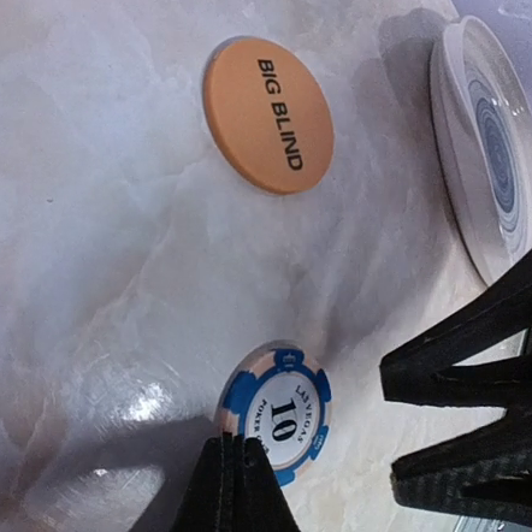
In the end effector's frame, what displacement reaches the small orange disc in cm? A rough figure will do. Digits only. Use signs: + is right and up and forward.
[1, 7, 6]
